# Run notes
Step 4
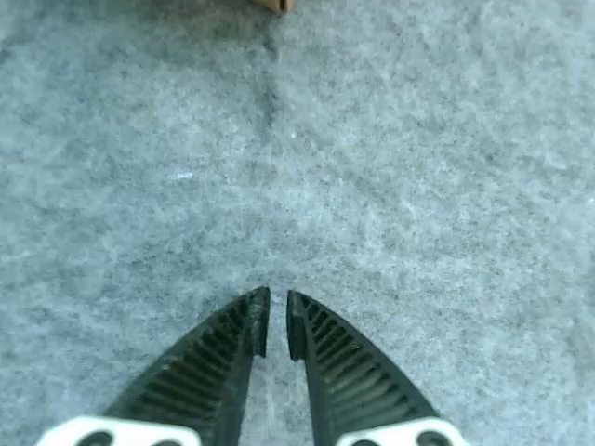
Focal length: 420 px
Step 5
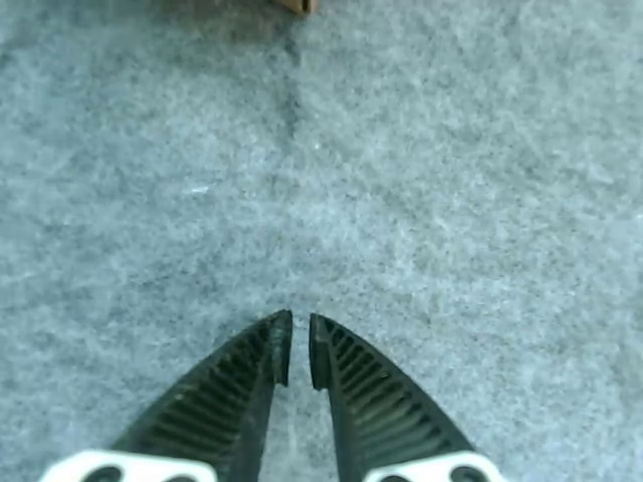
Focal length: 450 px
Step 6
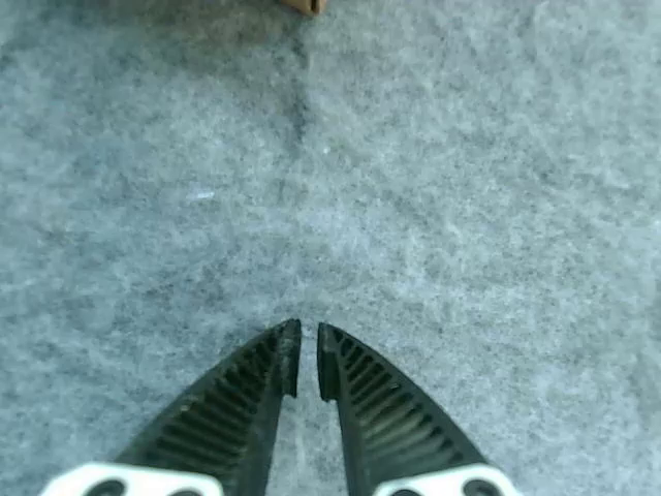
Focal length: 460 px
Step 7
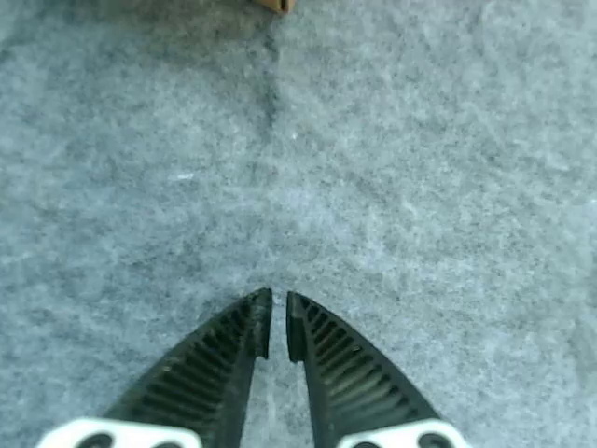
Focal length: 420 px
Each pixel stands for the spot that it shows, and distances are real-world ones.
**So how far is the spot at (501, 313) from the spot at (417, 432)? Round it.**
8 centimetres

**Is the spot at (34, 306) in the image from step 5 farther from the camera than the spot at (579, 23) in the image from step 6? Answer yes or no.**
No

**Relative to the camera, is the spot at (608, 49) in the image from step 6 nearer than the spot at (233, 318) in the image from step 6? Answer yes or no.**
No

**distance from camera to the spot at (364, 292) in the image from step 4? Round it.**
13 centimetres

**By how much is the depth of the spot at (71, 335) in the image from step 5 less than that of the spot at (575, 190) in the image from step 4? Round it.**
2 centimetres

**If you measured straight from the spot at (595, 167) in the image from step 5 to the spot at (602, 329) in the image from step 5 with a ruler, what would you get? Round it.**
5 centimetres

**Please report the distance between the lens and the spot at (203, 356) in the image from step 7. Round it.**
10 centimetres

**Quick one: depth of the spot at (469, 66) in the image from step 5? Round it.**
15 centimetres

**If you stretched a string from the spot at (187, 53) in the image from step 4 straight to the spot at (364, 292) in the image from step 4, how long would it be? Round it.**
10 centimetres

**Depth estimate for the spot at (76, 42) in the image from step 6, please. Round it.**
14 centimetres

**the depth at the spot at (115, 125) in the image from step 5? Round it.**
13 centimetres

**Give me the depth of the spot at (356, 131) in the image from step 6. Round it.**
14 centimetres

